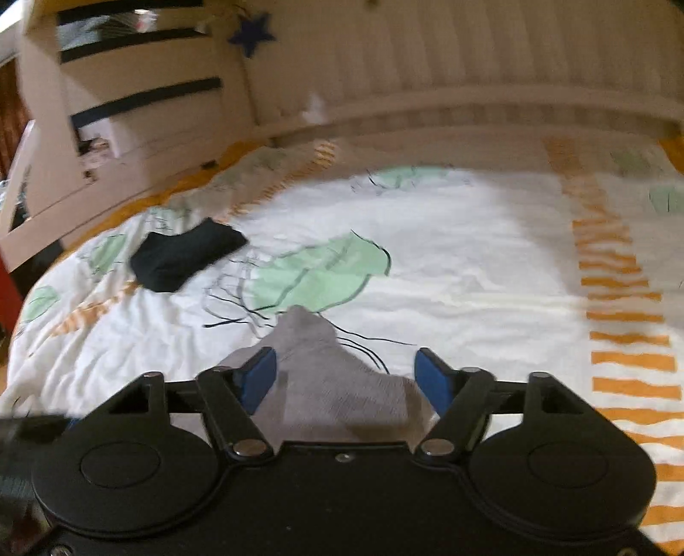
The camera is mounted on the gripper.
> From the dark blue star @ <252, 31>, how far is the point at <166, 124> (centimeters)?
58.5 centimetres
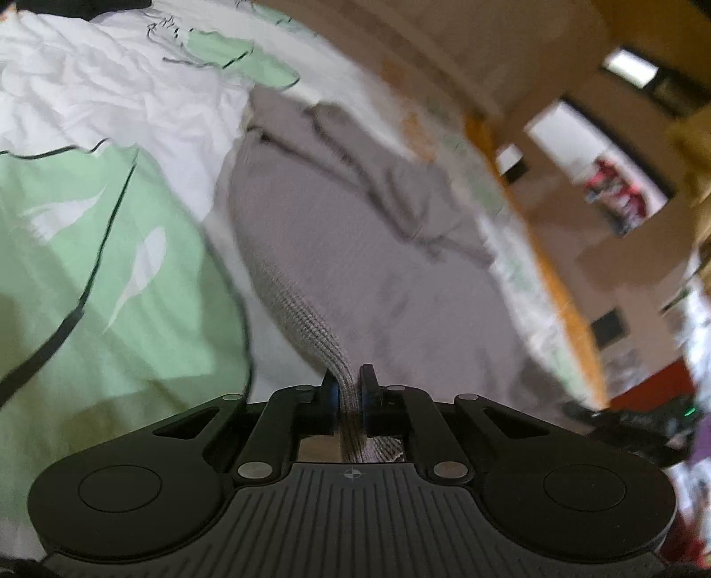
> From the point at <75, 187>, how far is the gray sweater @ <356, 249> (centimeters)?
23.1 centimetres
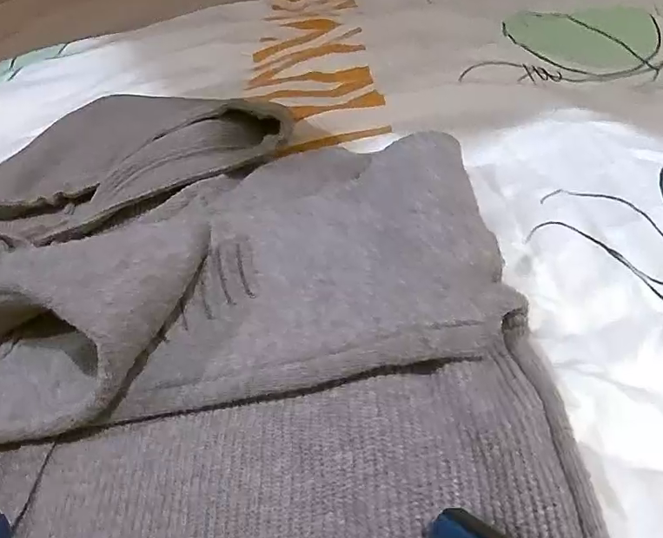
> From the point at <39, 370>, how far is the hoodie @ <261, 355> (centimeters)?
8.7 centimetres
